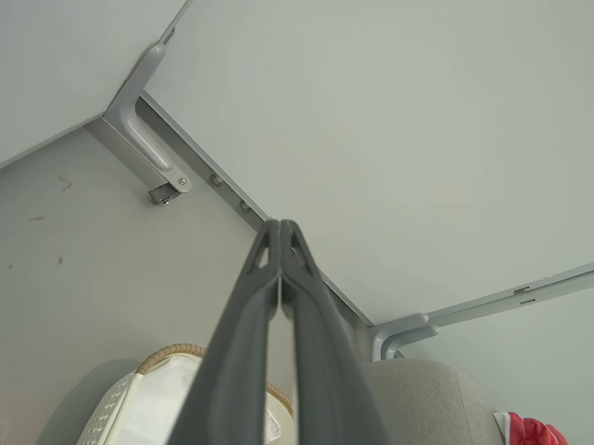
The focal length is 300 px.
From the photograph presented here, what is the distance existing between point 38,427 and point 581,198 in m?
0.973

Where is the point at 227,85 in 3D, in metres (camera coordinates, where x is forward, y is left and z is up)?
(0.581, 0.137, 0.273)

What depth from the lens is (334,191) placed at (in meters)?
0.698

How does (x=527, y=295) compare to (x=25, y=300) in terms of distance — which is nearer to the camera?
(x=25, y=300)

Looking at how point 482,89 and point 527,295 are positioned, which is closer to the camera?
point 482,89

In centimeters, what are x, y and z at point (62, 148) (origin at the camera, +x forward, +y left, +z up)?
(50.3, 42.7, 13.6)

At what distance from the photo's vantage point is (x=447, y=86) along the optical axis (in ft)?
1.739

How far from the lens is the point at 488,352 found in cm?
96.6

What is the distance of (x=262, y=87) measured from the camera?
1.886ft

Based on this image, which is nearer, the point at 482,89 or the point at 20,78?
the point at 20,78

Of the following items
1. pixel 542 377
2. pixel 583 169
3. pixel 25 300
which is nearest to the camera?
pixel 25 300

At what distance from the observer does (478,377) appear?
105.0 centimetres

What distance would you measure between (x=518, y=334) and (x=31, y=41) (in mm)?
1175

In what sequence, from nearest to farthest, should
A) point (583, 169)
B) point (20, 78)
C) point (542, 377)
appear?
point (20, 78) → point (583, 169) → point (542, 377)

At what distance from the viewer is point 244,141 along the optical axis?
0.652 meters

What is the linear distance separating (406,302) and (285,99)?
0.647 meters

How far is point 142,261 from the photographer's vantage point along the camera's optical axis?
0.537 metres

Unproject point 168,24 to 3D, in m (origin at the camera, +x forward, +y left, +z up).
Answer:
(0.420, 0.190, 0.297)

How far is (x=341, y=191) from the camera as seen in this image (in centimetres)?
69.5

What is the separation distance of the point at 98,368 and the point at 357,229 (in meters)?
0.586

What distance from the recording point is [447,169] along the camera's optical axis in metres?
0.627

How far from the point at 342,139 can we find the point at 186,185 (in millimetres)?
332

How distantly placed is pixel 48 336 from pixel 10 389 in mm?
72
